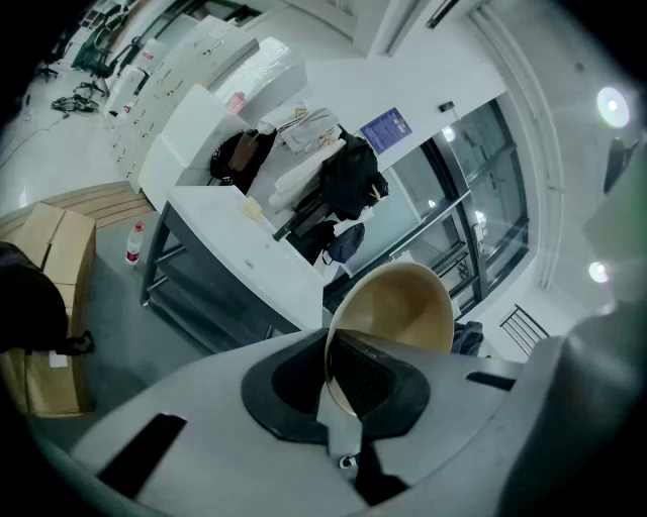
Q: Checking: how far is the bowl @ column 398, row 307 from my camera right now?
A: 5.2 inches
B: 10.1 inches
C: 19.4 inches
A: A: 5.2 inches
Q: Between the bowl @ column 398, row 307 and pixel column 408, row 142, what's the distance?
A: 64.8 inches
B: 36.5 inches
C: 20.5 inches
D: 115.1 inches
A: A: 64.8 inches
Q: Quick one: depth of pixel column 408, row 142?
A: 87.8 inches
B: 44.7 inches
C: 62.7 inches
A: B: 44.7 inches
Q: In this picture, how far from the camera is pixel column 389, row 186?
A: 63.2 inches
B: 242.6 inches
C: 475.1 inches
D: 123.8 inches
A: A: 63.2 inches
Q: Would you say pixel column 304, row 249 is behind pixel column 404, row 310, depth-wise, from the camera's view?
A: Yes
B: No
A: A: Yes
